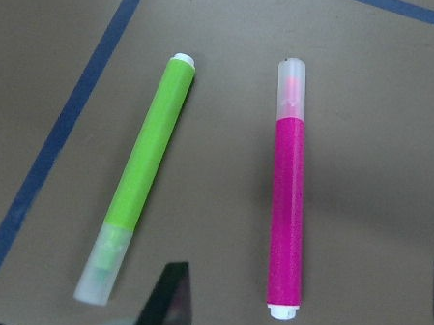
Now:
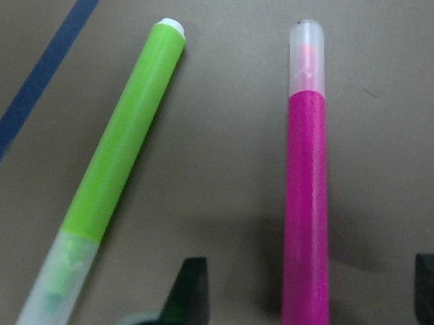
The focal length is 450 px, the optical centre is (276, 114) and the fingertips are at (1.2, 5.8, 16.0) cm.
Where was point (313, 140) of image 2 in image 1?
[293, 159]
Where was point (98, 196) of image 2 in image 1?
[130, 197]
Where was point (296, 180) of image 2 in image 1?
[280, 189]
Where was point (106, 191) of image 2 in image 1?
[137, 193]
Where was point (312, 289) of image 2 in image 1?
[290, 269]
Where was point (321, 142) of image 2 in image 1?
[300, 158]
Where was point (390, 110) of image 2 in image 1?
[355, 130]
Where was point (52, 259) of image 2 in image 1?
[99, 244]
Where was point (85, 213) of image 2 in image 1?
[122, 210]
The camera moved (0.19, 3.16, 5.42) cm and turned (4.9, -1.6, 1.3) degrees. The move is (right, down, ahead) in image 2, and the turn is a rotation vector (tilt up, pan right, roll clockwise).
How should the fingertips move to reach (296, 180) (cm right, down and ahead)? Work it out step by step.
Match in image 1: (280, 189)
Lens distortion: small
With the camera's turn undone = (280, 189) rotated by (-4.9, 1.6, -1.3) degrees = (295, 229)
Parallax in y = 229 − 180 = 49 px
Pixels from centre = 229 − 114 = 115 px
Depth = (focal length × move down − pixels from centre × move ahead) ÷ parallax = (450 × 3.16 − 115 × 5.42) ÷ 49 = (1422 − 623.3) ÷ 49 = 798.7 ÷ 49 = 16.3 cm
Right of the camera = (x − centre x) × depth ÷ focal length = (296 − 276) × 16.3 ÷ 450 = 0.7 cm
Down from the camera = (y − centre y) × depth ÷ focal length = (180 − 114) × 16.3 ÷ 450 = 2.4 cm
Offset = (right, down, depth) − fingertips = (0.7, 2.4, 16.3) − (1.2, 5.8, 16.0) = (-0.5, -3.4, 0.3) cm
Between the fingers? no
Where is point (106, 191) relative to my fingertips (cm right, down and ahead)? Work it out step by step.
Match in image 1: (137, 193)
Lens distortion: small
With the camera's turn undone = (137, 193) rotated by (-4.9, 1.6, -1.3) degrees = (150, 236)
Parallax in y = 236 − 191 = 45 px
Pixels from centre = 236 − 114 = 122 px
Depth = (focal length × move down − pixels from centre × move ahead) ÷ parallax = (450 × 3.16 − 122 × 5.42) ÷ 45 = (1422 − 661.24) ÷ 45 = 760.76 ÷ 45 = 16.9 cm
Right of the camera = (x − centre x) × depth ÷ focal length = (106 − 276) × 16.9 ÷ 450 = -6.4 cm
Down from the camera = (y − centre y) × depth ÷ focal length = (191 − 114) × 16.9 ÷ 450 = 2.9 cm
Offset = (right, down, depth) − fingertips = (-6.4, 2.9, 16.9) − (1.2, 5.8, 16.0) = (-7.6, -2.9, 0.9) cm
Between the fingers? no
